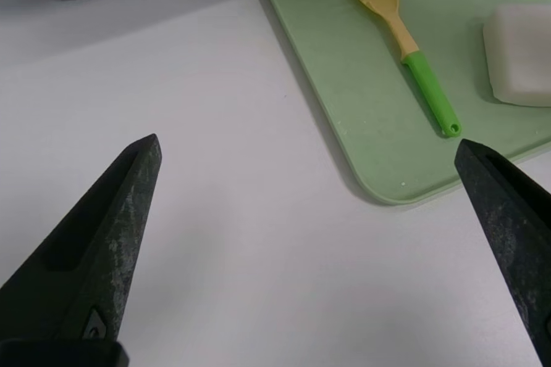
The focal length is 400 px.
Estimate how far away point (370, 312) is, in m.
0.274
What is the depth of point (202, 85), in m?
0.322
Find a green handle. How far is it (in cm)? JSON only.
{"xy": [415, 61], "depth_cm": 32.0}
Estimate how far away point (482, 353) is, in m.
0.268
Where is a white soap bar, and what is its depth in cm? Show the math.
Position in the image: (533, 70)
Edge pixels: (523, 4), (538, 106)
Apparent span = √((538 - 523)² + (106 - 4)²) = 103 px
True span ≈ 8.6 cm
Depth = focal length × true span / apparent span = 400 × 8.6 / 103 = 33.4 cm
